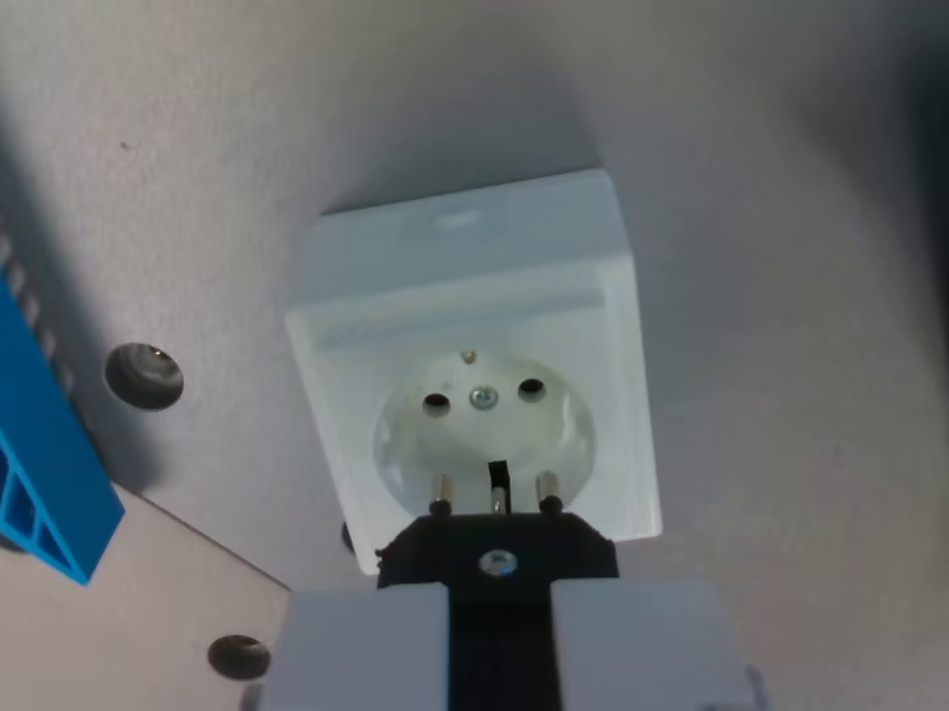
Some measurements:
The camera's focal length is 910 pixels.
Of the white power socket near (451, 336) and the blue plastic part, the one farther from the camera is the blue plastic part.
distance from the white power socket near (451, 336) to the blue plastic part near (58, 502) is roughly 10.3 centimetres
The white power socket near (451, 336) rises 5.0 centimetres from the table.
